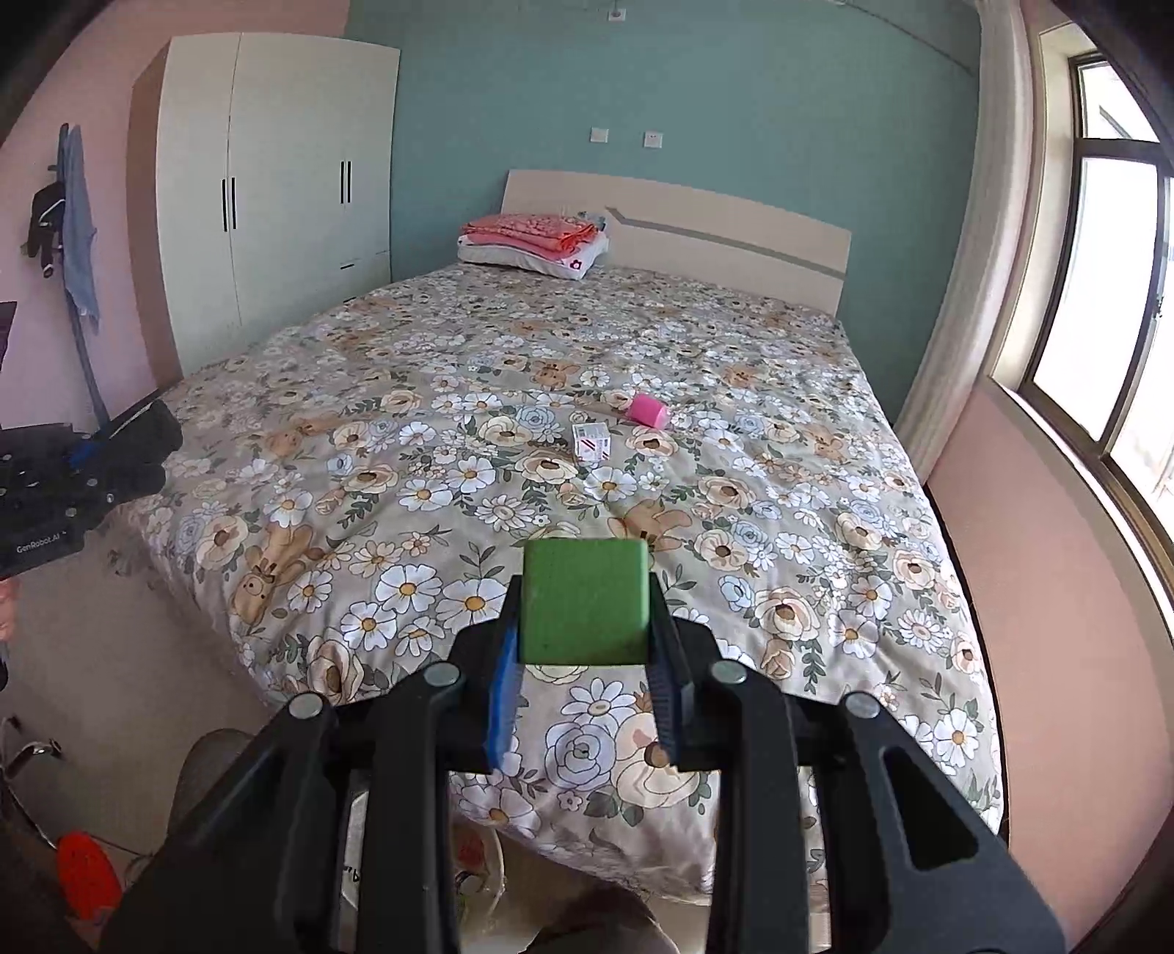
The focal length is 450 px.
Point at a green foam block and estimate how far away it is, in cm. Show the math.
Location: (585, 591)
Endpoints: (521, 601), (648, 602)
Size in the image = √((648 − 521)² + (602 − 601)²) = 127 px
Physical size ≈ 2.9 cm
Depth = focal length × physical size / size in the image = 450 × 2.9 / 127 = 10.3 cm
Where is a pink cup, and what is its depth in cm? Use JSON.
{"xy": [646, 409], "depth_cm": 77.8}
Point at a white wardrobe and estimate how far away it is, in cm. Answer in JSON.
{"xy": [263, 194], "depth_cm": 145.0}
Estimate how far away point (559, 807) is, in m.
0.322
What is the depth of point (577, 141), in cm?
183.1
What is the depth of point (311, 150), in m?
1.568
